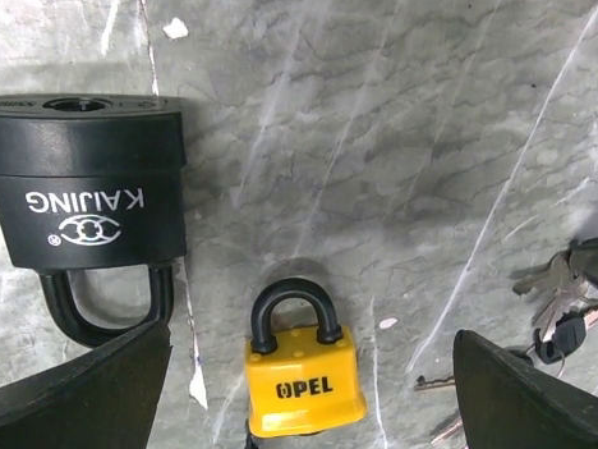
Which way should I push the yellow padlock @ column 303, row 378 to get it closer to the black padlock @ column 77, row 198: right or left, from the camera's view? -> Left
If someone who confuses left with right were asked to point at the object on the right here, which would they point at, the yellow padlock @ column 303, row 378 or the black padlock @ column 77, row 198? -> The black padlock
